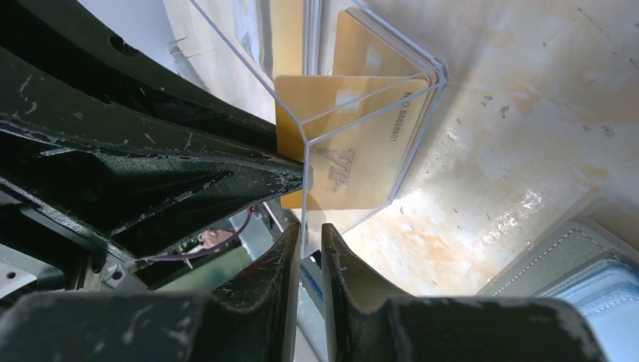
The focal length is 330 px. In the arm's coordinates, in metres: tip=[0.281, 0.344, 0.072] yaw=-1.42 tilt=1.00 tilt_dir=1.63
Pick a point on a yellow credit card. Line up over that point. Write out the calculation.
Yellow credit card: at (356, 154)
Going straight down, the gripper lands at: (389, 188)
Offset right in the picture ~ -0.005 m
Offset up in the picture ~ 0.029 m
Picture right, in the arm's axes = (cos(yaw), sin(yaw)) = (cos(-1.42), sin(-1.42)) = (0.150, -0.989)
Picture up, in the arm's axes = (-sin(yaw), cos(yaw)) = (0.989, 0.150)
Move = offset right * picture right + offset up * picture up = -0.005 * (0.150, -0.989) + 0.029 * (0.989, 0.150) = (0.028, 0.009) m
New position = tip + move = (0.281, 0.344) + (0.028, 0.009) = (0.309, 0.353) m
Distance to move = sqrt(0.028**2 + 0.009**2) = 0.029 m
Lined up before the move (within 0.02 m)? 0.029 >= 0.02, so no
